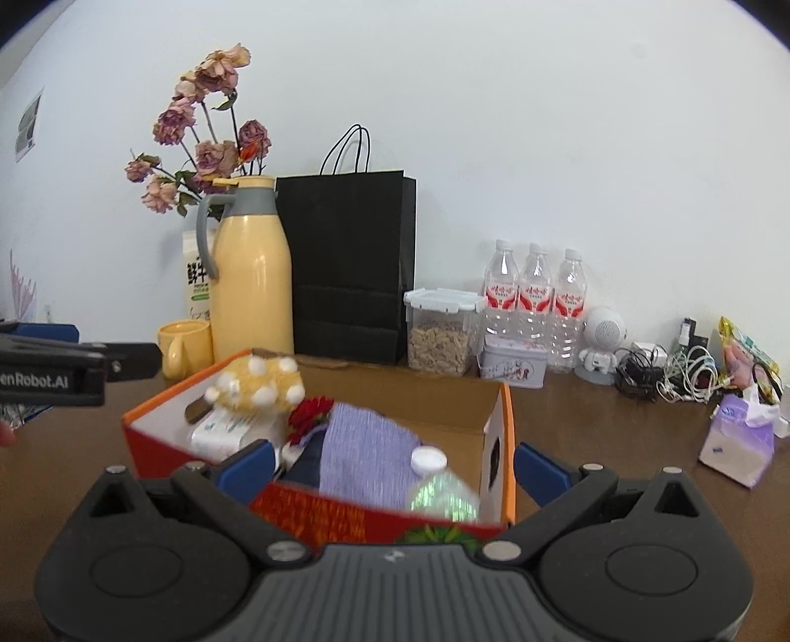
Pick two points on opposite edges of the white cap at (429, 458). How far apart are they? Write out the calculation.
Actual size ≈ 3.1 cm
Endpoints: (410, 466), (444, 453)
Size in the image = sqrt((444 - 410)^2 + (466 - 453)^2) = 36 px
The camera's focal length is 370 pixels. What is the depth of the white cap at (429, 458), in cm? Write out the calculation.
Distance = focal length * actual size / size in the image = 370 * 3.1 / 36 = 31.9 cm
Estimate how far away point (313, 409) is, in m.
0.358
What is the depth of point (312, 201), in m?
0.596
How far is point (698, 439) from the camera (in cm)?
39.4
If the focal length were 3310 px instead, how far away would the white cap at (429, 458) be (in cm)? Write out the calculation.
Distance = focal length * actual size / size in the image = 3310 * 3.1 / 36 = 285.0 cm
